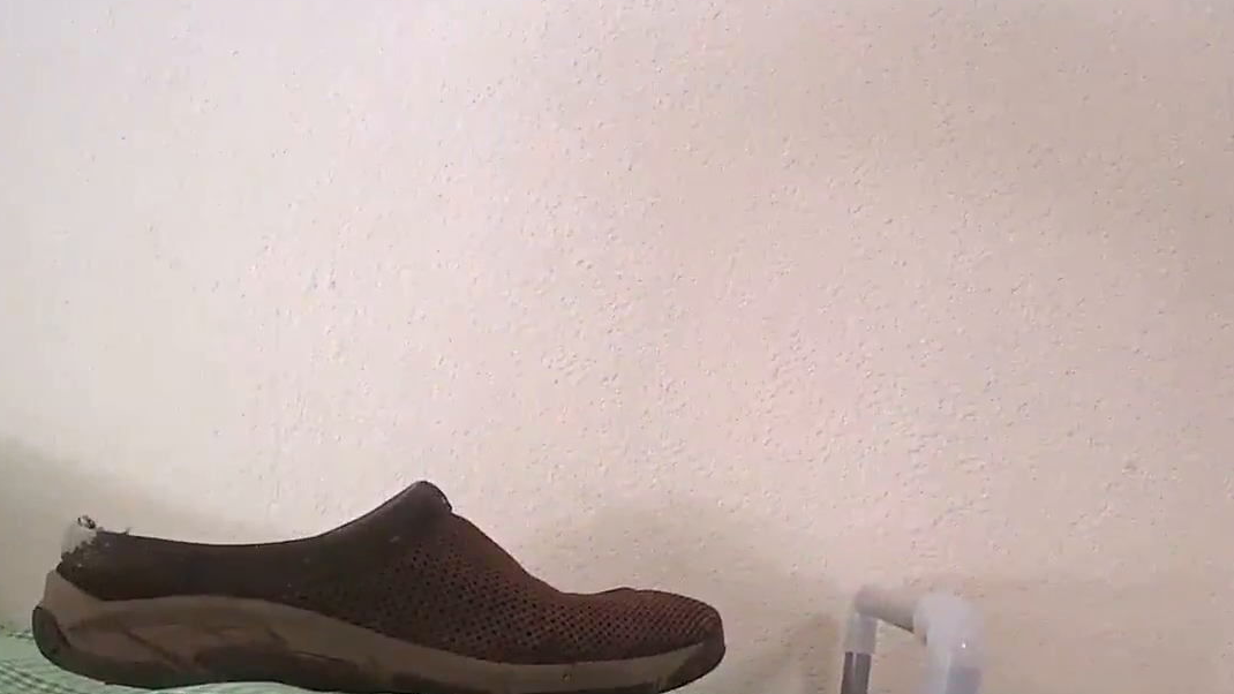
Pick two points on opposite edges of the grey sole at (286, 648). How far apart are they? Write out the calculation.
True span ≈ 23.0 cm
Edges: (32, 622), (671, 689)
Span in pixels = √((671 − 32)² + (689 − 622)²) = 643 px
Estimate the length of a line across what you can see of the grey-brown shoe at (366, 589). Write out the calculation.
True span ≈ 25.0 cm
Edges: (55, 569), (716, 612)
Span in pixels = √((716 − 55)² + (612 − 569)²) = 662 px
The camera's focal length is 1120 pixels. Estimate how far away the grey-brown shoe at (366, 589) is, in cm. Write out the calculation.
Depth = focal length × true span ÷ span in pixels = 1120 × 25.0 ÷ 662 = 42.3 cm
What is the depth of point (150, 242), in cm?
61.5
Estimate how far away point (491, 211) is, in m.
0.617
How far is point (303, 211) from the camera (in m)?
0.616
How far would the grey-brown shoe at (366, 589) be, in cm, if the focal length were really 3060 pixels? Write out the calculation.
Depth = focal length × true span ÷ span in pixels = 3060 × 25.0 ÷ 662 = 115.6 cm
